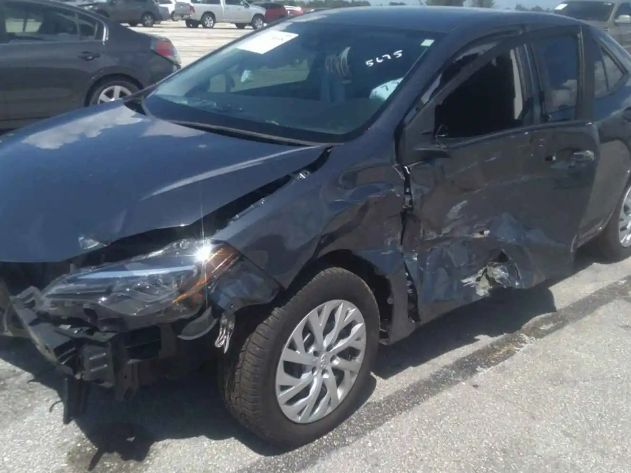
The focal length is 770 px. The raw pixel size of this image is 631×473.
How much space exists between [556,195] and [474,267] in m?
0.83

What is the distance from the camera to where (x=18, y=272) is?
9.79 ft

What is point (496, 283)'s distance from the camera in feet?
13.1

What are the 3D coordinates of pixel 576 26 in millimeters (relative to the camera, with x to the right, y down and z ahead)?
(1641, -1320, 4811)

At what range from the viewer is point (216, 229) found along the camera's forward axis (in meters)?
2.86

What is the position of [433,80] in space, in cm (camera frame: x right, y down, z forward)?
(56, -74, 363)

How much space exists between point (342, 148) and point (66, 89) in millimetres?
5661

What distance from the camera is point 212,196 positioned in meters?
2.92

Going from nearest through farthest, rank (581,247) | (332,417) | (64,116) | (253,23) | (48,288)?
1. (48,288)
2. (332,417)
3. (64,116)
4. (581,247)
5. (253,23)

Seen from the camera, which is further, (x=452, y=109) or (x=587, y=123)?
(x=587, y=123)

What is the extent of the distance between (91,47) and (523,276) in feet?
19.4

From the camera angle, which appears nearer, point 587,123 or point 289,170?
point 289,170

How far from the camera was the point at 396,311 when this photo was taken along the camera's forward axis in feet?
11.3

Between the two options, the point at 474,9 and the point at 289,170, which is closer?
the point at 289,170

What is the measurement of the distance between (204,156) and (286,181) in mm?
403

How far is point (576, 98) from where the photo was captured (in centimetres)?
456

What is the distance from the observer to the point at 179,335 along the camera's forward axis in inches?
108

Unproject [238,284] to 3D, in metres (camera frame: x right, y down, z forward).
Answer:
(-0.28, 0.17, 2.76)

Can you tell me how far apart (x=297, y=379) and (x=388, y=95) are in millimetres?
1384

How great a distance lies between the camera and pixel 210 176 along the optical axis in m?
3.03

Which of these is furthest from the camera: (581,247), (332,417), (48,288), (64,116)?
(581,247)

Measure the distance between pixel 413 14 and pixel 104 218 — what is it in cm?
228

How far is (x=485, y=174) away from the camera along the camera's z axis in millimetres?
3810
